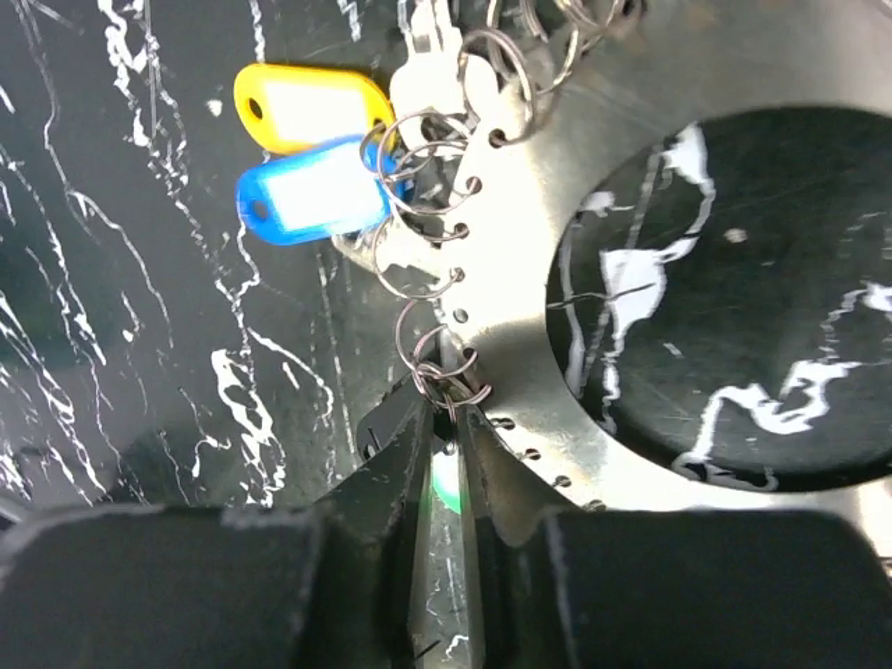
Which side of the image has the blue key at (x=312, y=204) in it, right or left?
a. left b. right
a.
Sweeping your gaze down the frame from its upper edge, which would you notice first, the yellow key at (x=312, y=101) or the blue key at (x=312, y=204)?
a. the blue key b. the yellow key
b.
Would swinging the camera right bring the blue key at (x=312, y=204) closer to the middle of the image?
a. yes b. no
b.
